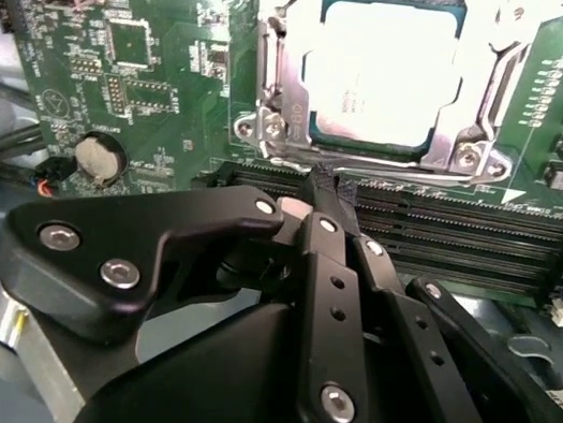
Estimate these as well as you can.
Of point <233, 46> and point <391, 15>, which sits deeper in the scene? My answer is point <233, 46>.
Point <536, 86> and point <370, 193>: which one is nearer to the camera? The nearer one is point <536, 86>.
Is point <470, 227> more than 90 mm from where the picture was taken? Yep.
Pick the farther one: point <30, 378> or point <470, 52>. Point <470, 52> is the more distant one.
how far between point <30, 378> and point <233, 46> 119 mm
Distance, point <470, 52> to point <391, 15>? Straight line: 26 mm.
